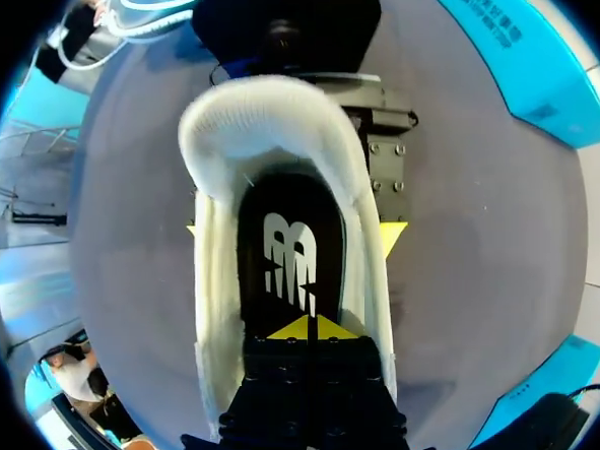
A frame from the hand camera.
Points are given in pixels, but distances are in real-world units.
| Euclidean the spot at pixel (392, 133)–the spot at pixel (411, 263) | 10 centimetres |
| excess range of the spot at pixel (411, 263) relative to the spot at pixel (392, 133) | 5 centimetres |
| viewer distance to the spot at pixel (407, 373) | 14 centimetres |
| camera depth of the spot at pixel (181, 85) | 17 centimetres |
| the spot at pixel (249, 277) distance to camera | 11 centimetres |
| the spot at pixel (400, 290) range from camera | 15 centimetres |
